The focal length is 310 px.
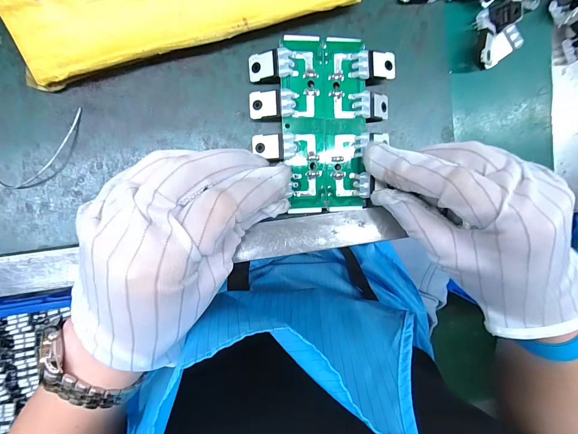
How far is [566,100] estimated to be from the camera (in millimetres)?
216

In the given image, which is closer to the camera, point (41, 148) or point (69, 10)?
point (69, 10)

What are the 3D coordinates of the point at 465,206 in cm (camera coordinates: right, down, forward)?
(9.3, -0.6, 16.1)

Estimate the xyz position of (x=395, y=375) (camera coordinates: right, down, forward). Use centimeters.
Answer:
(6.0, 9.0, 17.3)

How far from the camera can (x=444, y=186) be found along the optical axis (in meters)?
0.164

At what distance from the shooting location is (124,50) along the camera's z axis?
0.173m

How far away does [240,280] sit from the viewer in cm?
34.1

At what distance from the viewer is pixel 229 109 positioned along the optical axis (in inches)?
7.84

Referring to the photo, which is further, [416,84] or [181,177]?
[416,84]

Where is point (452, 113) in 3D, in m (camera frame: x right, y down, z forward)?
(0.116, -0.073, 0.216)

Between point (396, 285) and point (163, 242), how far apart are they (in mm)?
336

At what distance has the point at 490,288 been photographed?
0.589ft

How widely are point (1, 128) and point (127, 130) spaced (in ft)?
0.230

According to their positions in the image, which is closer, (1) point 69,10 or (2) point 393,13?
(1) point 69,10

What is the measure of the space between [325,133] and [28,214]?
191 millimetres

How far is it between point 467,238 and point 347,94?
113 millimetres

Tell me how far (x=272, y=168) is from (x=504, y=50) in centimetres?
18.2

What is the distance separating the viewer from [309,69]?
19.0 centimetres

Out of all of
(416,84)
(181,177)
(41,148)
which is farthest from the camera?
(416,84)

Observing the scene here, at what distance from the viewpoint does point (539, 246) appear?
0.153 m

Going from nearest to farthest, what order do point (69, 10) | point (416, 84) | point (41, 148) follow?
1. point (69, 10)
2. point (41, 148)
3. point (416, 84)

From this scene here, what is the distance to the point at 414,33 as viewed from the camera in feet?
0.677

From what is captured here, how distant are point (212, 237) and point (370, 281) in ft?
0.947
